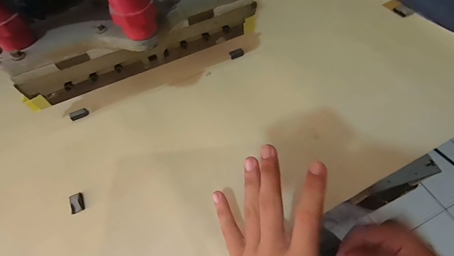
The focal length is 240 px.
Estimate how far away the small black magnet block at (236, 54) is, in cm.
39.0
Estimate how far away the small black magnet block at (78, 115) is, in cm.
34.7
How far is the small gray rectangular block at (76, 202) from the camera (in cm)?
27.8
